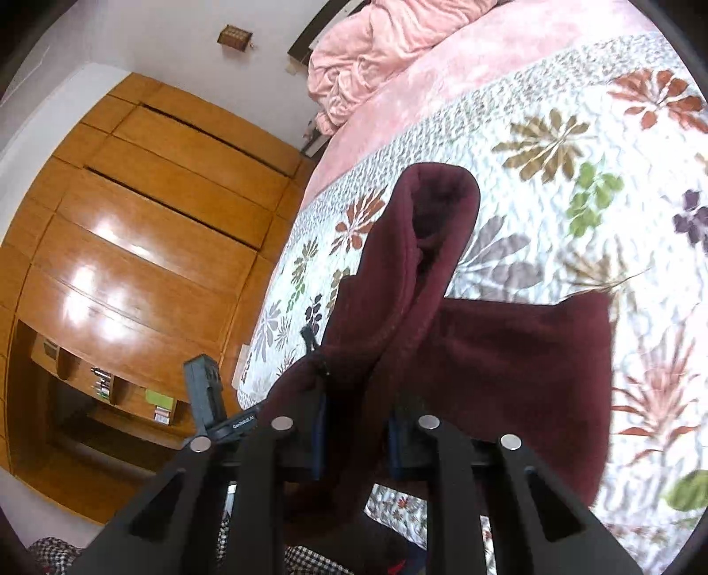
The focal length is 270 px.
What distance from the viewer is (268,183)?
2033 mm

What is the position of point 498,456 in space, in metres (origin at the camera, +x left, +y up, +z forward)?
(-0.041, -0.043, 0.058)

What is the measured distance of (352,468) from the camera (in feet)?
0.288

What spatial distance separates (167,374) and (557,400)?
199.2 centimetres

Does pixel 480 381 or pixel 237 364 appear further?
pixel 237 364

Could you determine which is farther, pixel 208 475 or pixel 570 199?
pixel 570 199

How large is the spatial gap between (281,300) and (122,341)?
1.508 metres

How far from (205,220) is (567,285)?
205.9 cm

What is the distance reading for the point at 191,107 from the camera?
5.337 ft

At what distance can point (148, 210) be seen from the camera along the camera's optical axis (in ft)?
4.751

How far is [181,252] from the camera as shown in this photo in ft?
5.239

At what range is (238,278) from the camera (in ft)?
5.987

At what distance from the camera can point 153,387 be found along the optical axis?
141.0 cm

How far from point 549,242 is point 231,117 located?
2656 mm

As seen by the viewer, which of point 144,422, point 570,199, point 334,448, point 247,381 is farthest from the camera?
point 144,422

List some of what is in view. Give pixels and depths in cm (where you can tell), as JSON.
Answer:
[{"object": "wooden wardrobe", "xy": [132, 243], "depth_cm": 138.9}, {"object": "pants", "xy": [508, 362], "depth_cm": 18.6}, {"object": "quilt", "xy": [575, 132]}]

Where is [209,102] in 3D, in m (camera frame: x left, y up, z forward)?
(1.338, 1.844, 1.728)

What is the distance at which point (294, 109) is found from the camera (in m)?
1.852
